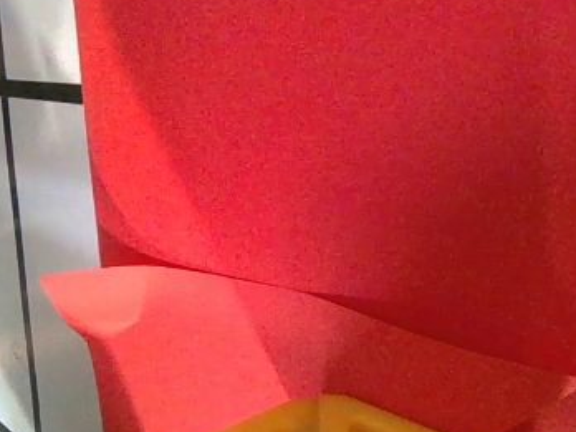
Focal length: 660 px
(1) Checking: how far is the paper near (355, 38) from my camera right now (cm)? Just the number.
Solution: 8.0
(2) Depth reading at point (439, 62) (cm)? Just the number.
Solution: 7.3
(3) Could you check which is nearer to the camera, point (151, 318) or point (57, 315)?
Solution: point (151, 318)
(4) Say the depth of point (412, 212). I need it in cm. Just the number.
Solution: 7.9
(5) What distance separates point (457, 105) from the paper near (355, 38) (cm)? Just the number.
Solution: 1.6
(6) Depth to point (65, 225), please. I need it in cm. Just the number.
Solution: 14.4
